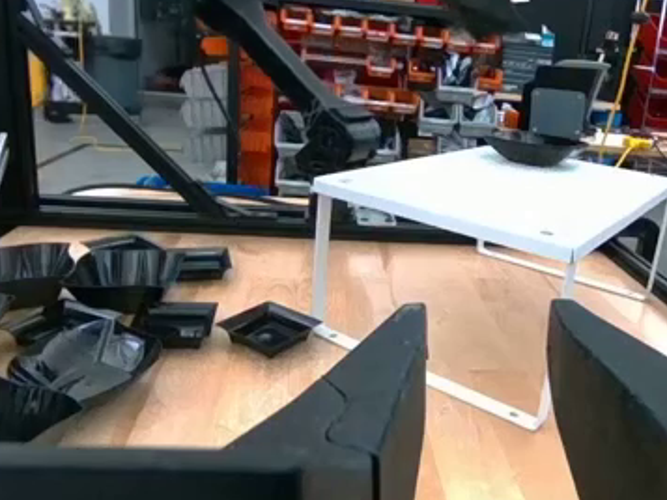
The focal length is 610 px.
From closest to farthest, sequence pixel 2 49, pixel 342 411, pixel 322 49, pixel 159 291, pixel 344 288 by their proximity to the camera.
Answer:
pixel 342 411 < pixel 159 291 < pixel 344 288 < pixel 2 49 < pixel 322 49

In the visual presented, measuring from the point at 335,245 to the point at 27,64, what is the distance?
400 millimetres

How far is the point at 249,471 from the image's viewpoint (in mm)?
37

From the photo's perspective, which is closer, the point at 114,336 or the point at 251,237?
the point at 114,336

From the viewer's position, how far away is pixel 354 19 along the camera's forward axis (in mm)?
2236

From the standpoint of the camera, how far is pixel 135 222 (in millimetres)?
753

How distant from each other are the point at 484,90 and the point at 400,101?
33.0 centimetres

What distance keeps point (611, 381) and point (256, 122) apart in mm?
2577

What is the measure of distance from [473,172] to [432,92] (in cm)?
176.6

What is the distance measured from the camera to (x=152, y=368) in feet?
1.535

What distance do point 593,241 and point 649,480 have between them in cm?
34.7

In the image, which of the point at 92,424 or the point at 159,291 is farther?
the point at 159,291

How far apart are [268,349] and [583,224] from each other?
10.18 inches

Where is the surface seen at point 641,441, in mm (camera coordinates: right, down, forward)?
(34, 21, 64)

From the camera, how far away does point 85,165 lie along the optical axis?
341.5 centimetres

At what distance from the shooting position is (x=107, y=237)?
711 mm

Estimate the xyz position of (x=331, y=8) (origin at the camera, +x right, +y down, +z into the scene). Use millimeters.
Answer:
(-2, -899, 2219)

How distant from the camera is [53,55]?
699 millimetres

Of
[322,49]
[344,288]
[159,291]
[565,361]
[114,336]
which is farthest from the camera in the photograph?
[322,49]

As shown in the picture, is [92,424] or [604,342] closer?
[604,342]

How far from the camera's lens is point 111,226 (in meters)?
0.752

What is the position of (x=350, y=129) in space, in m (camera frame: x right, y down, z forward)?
(0.023, -0.145, 0.721)

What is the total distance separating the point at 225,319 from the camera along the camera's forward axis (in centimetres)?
52.9
